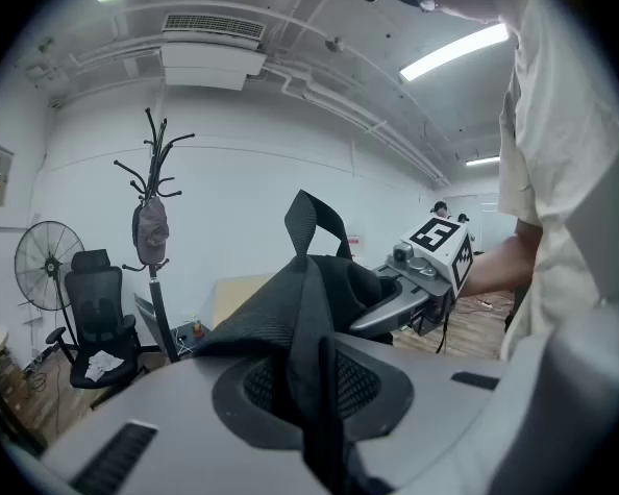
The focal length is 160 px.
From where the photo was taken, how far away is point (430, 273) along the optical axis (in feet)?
0.567

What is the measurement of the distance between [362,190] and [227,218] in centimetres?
202.8

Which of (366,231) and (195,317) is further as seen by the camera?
(366,231)

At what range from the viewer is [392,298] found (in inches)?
6.84

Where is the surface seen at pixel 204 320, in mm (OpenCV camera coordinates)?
(-1107, 777, 1379)

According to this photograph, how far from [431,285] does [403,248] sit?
6.6cm

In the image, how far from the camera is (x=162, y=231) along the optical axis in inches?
18.58

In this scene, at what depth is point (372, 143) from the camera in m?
2.492

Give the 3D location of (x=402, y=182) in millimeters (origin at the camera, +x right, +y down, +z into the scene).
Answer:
(2049, -1418, 3050)

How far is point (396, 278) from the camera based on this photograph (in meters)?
0.204

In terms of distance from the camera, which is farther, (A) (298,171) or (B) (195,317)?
(A) (298,171)

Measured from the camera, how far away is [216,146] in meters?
1.346

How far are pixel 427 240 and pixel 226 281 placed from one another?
1.618 meters

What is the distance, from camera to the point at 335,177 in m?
2.128

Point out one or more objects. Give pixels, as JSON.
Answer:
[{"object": "grey bag", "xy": [150, 225]}]

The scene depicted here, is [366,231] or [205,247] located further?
[366,231]

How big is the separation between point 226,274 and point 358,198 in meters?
2.146

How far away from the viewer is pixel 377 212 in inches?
103.39
